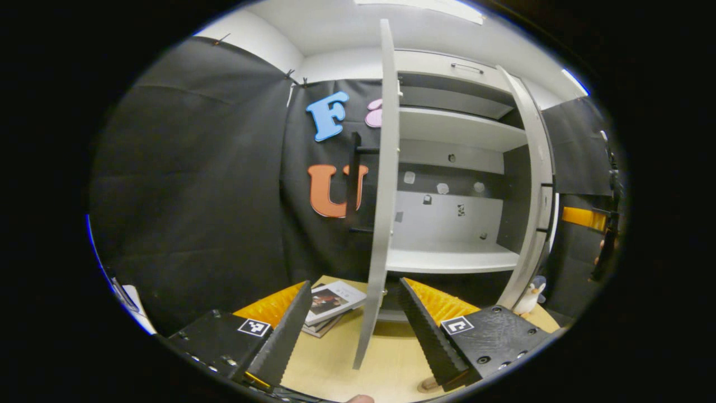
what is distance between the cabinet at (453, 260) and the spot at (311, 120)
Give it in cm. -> Approx. 106.6 centimetres.
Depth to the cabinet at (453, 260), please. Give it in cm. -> Approx. 41.5 centimetres.
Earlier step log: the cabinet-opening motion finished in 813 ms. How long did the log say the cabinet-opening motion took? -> 813 ms
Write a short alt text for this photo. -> A fisheye view of a robot gripper in front of an open, light-coloured cabinet.
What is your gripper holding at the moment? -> Nothing; its fingers are open.
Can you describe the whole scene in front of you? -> A light-coloured cabinet with its door swung open stands on a pale wooden surface, showing mostly bare shelves inside. Dark fabric covers the walls around it, with colourful letters hung on the left, and a few books or magazines lie near the door. My two gripper fingers reach in from the bottom of the view.
